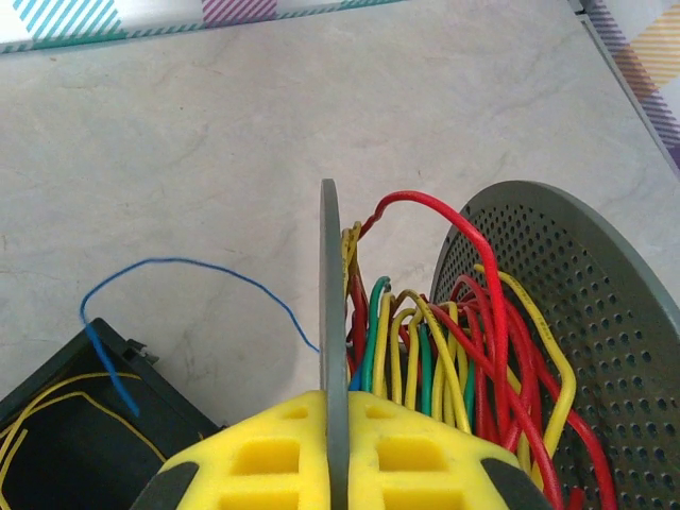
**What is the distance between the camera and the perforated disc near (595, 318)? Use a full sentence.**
The perforated disc near (595, 318) has a depth from the camera of 10.4 cm.

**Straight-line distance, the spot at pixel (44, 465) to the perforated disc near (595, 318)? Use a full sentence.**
Measured in 3D, the distance from the spot at pixel (44, 465) to the perforated disc near (595, 318) is 38.1 cm.

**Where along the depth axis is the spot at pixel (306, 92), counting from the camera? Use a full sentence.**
The spot at pixel (306, 92) lies at roughly 47.2 cm from the camera.

